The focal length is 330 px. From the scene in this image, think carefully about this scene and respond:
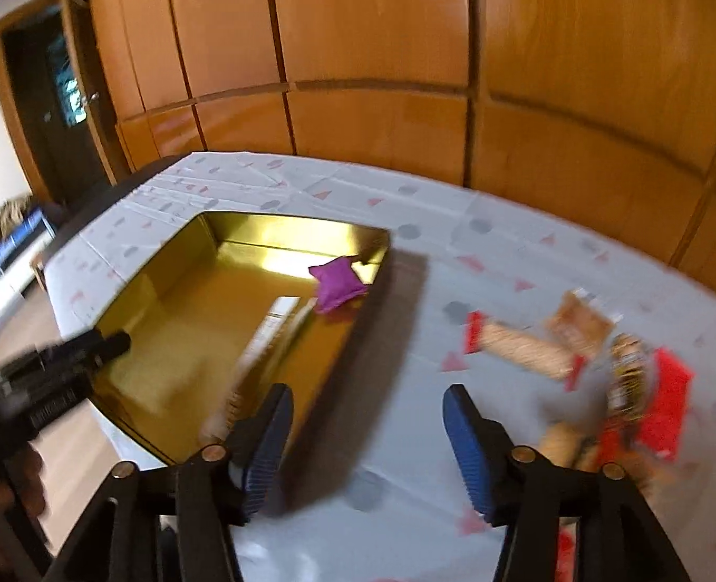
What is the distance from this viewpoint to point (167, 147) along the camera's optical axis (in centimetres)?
94.4

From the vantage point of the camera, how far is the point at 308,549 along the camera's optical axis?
17.0 centimetres

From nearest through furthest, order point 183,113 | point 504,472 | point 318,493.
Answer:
point 504,472 → point 318,493 → point 183,113

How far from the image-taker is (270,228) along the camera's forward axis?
0.378 metres

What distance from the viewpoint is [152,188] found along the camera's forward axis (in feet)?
2.202

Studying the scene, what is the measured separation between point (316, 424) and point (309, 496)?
5.9 cm

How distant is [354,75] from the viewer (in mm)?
466

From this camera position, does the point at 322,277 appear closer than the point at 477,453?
No

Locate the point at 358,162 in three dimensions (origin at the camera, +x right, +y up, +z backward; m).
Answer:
(-0.001, 0.247, -0.590)

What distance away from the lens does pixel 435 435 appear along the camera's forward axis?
0.226 metres

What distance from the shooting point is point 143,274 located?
0.332m

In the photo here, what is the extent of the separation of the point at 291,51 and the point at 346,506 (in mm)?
685

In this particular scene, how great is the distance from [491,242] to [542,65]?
265mm

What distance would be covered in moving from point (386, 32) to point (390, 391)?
501mm

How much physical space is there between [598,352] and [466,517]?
0.192 metres

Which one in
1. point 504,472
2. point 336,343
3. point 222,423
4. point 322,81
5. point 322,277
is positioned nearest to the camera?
point 504,472

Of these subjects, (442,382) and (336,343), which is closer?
(442,382)

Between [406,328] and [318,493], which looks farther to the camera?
[406,328]

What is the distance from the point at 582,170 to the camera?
1.189 feet

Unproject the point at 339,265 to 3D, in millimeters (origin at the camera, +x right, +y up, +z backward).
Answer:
(-18, 25, -319)

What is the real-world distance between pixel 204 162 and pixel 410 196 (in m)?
0.564

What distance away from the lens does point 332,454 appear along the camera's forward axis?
222 mm

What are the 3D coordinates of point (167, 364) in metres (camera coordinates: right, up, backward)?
(-0.198, -0.074, -0.288)
